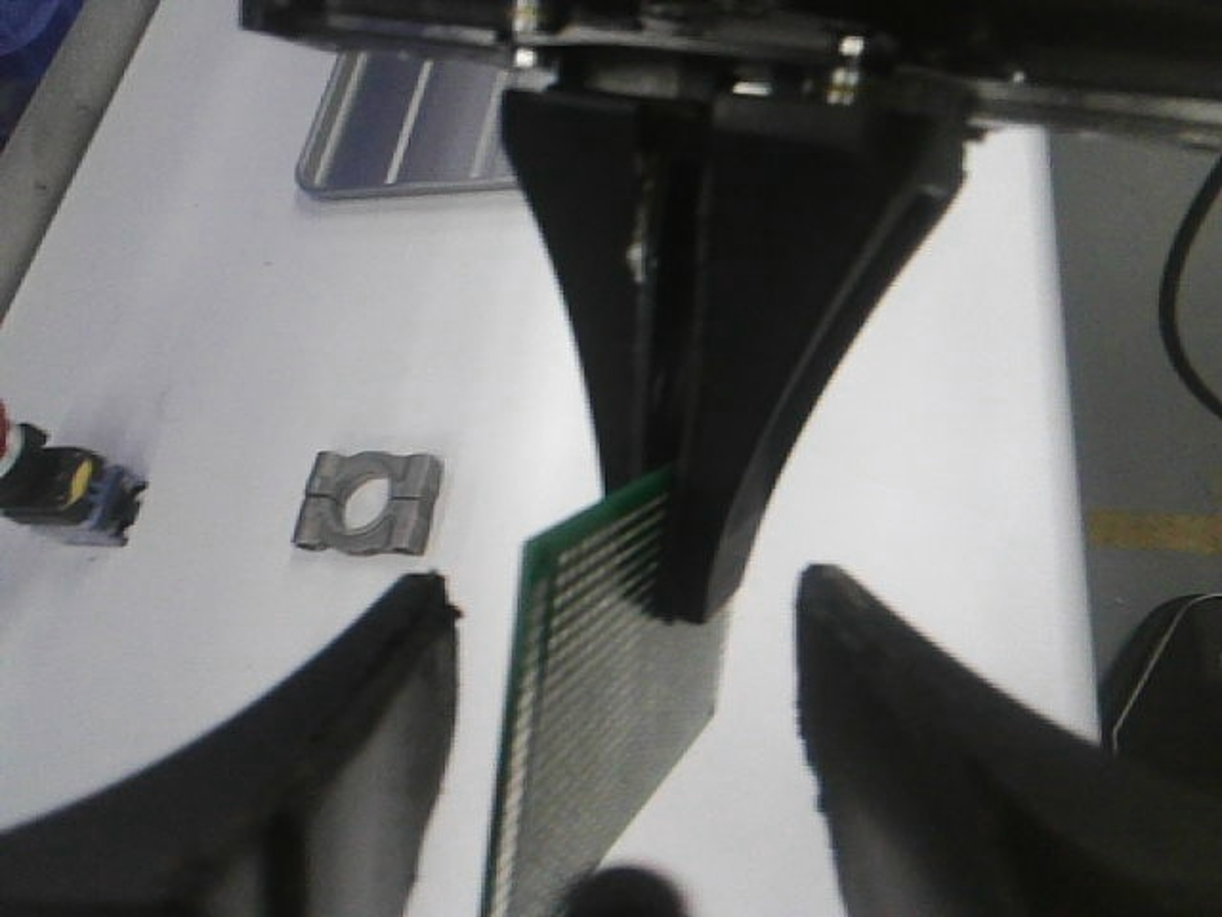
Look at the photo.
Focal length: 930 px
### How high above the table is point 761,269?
roughly 8.1 inches

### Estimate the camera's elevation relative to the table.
roughly 11.5 inches

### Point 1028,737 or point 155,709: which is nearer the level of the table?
point 155,709

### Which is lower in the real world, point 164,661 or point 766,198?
point 164,661

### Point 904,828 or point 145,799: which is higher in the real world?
point 145,799

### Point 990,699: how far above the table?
roughly 7.9 inches

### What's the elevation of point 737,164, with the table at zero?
roughly 8.5 inches

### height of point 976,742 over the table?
roughly 8.2 inches

